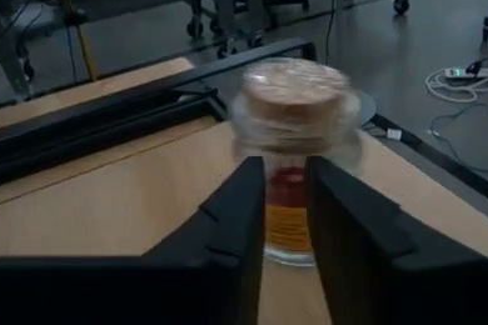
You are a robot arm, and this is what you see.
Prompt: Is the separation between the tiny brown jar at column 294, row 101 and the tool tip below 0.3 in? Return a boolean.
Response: False

